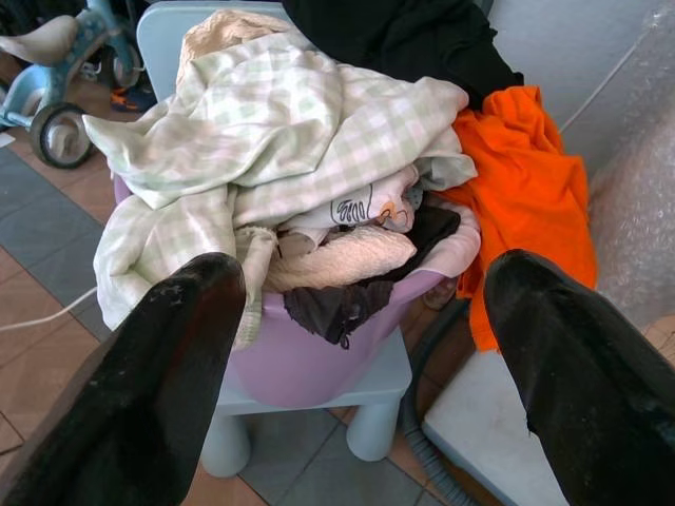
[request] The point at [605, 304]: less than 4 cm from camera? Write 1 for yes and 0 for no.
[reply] 0
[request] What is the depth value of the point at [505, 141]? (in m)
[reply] About 0.344 m
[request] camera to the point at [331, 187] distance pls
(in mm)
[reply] About 309 mm
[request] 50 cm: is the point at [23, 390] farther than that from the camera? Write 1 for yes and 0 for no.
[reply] 1
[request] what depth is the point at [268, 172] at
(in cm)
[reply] About 32.3 cm
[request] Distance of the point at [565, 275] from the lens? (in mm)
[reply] About 84 mm
